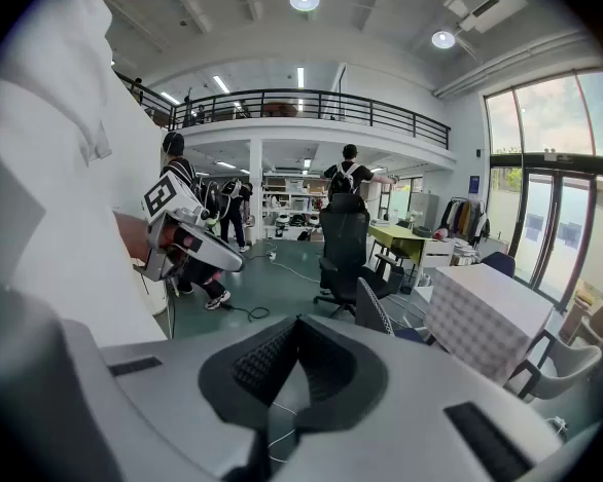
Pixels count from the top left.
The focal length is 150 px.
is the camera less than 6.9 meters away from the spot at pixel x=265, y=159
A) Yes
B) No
A
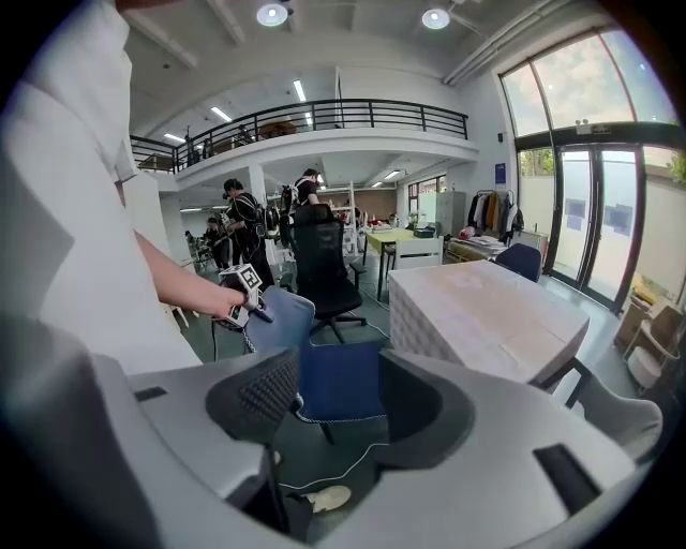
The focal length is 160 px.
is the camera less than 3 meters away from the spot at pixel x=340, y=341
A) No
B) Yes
B
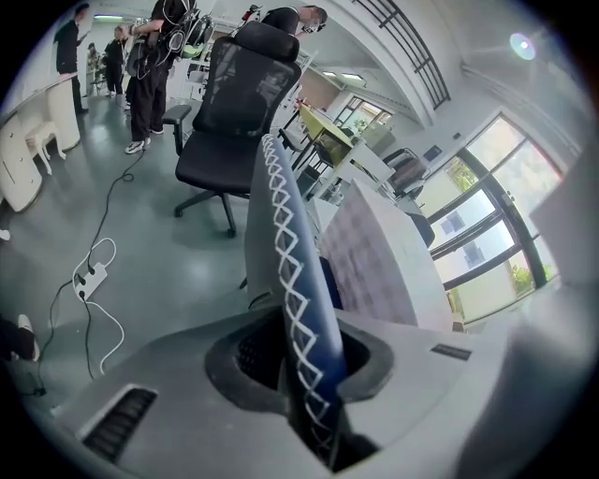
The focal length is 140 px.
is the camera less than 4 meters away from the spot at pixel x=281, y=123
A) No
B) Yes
B
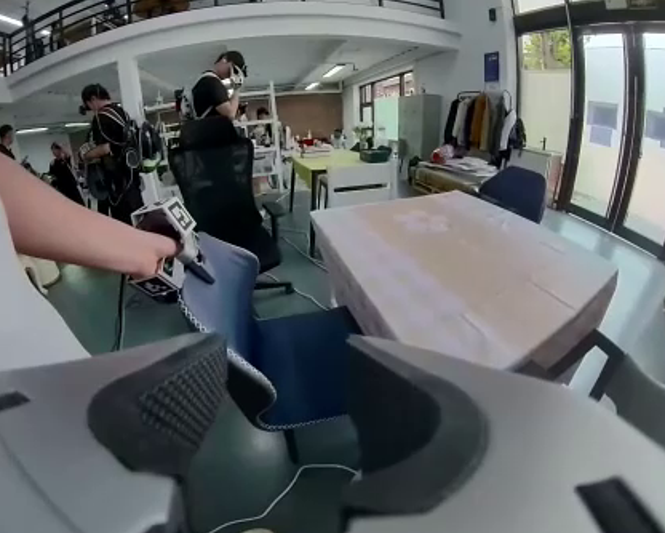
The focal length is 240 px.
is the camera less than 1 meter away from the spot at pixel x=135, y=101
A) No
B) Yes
A
